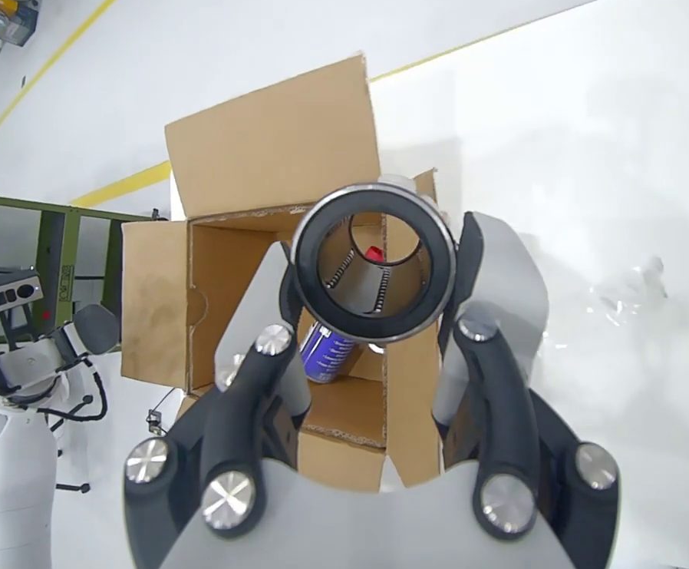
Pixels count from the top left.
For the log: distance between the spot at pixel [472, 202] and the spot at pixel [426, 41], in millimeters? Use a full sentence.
The real-world distance between the spot at pixel [472, 202] and the spot at pixel [426, 41] is approximately 1058 millimetres.
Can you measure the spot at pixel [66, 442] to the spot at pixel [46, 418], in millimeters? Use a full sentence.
The distance from the spot at pixel [66, 442] to the spot at pixel [46, 418] is 2689 millimetres.
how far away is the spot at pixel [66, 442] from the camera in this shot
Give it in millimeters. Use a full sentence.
The depth of the spot at pixel [66, 442] is 2596 millimetres.
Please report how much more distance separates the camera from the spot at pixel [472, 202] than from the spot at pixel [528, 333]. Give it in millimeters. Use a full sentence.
Taking the spot at pixel [528, 333] as the reference, the spot at pixel [472, 202] is farther away by 351 millimetres.
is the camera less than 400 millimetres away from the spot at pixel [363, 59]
Yes
